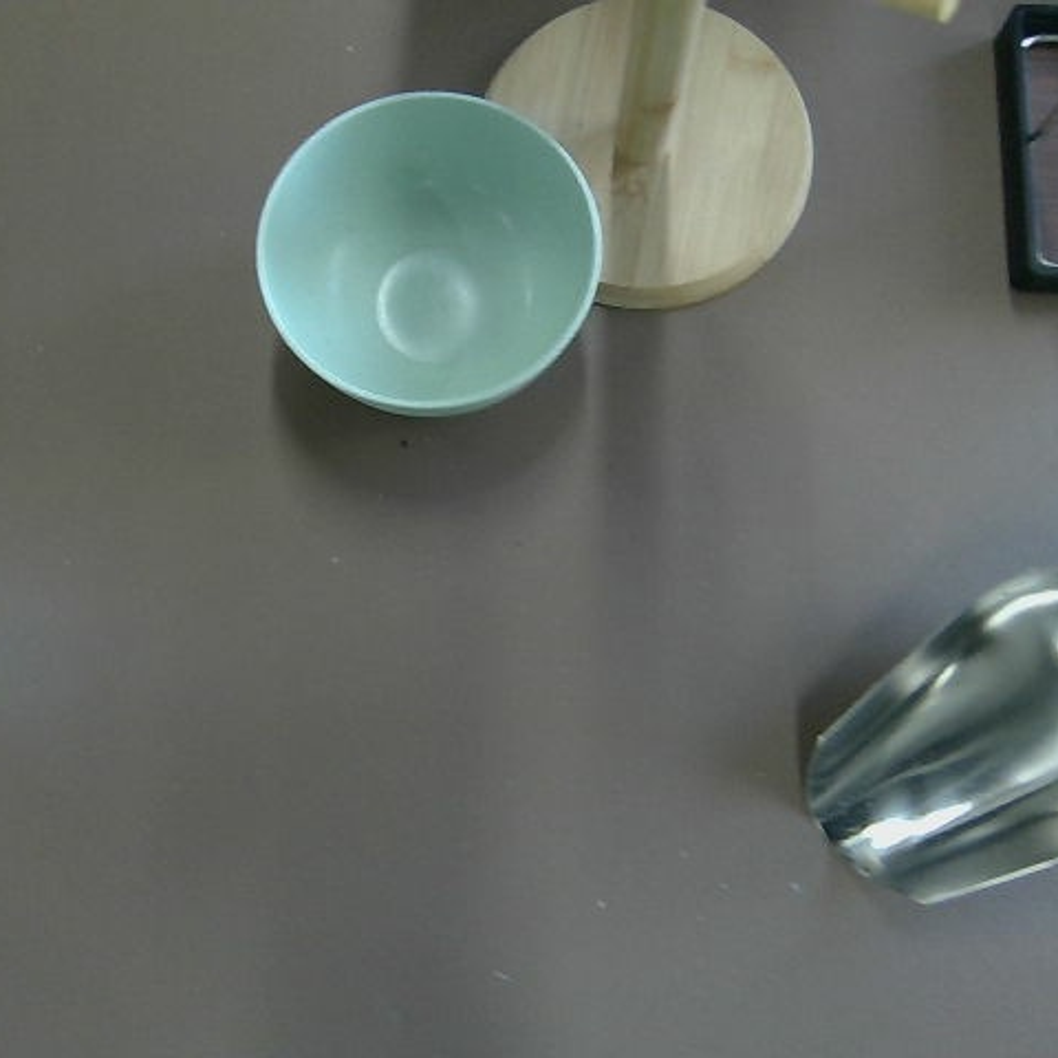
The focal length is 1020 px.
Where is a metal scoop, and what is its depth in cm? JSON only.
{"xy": [1008, 754], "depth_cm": 38.0}
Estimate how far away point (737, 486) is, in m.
0.430
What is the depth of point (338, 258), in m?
0.441
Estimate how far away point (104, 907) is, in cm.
40.3
